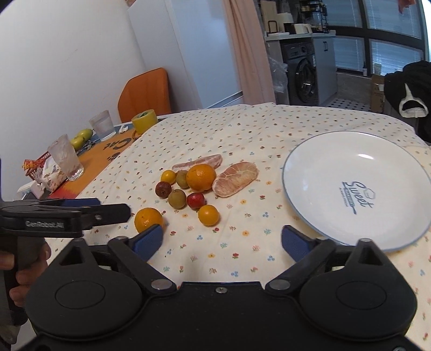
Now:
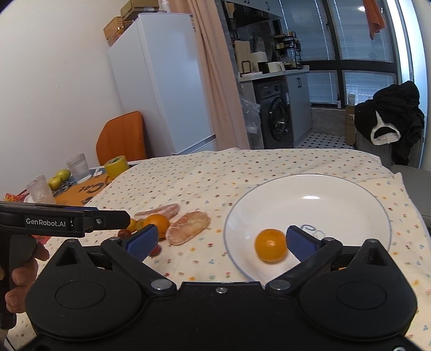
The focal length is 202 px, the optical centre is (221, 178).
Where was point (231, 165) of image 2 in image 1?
[272, 119]
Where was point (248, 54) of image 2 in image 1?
[274, 14]
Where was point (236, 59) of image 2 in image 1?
[263, 18]
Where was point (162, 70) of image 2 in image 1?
[188, 27]
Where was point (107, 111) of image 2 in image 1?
[129, 70]
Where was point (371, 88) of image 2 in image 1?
[397, 60]
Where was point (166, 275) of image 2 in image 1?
[216, 230]
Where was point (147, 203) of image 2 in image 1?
[184, 155]
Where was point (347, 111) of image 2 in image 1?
[374, 79]
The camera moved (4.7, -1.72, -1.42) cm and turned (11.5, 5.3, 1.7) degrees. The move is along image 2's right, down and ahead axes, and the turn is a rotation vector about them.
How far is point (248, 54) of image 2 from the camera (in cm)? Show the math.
In image 1: (274, 14)
Lens distortion: too large to triangulate
Depth ≈ 154.5 cm
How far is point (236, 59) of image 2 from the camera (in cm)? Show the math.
In image 1: (263, 18)
Lens distortion: too large to triangulate
Depth ≈ 147.6 cm
